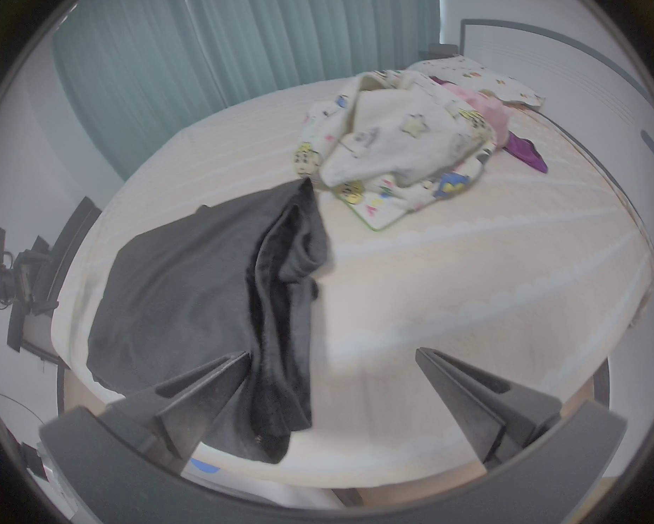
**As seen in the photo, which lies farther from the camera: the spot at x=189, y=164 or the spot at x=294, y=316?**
the spot at x=189, y=164

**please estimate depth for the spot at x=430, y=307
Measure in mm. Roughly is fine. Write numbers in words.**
one hundred fifteen millimetres

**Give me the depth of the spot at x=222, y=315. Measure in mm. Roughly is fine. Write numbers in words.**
one hundred fourteen millimetres

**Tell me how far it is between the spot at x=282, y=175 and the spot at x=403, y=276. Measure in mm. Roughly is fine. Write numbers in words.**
two hundred three millimetres

